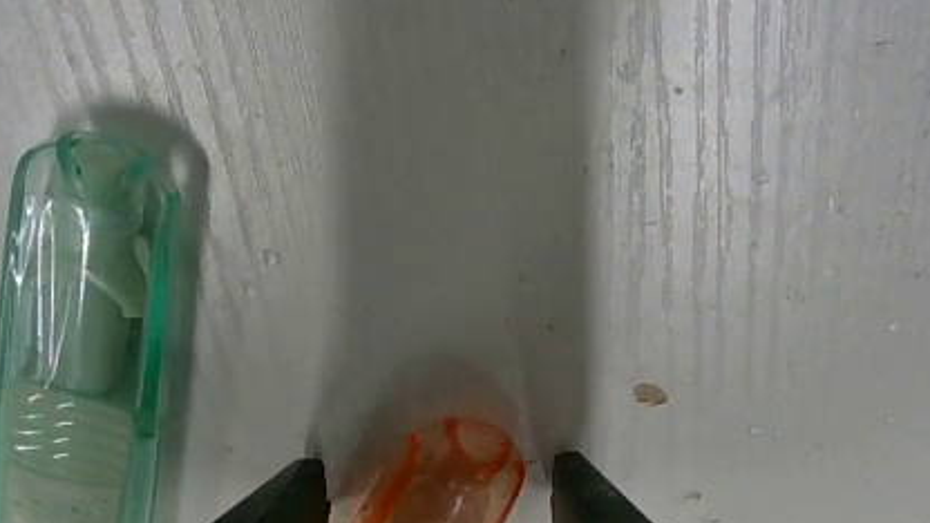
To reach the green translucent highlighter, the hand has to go left.
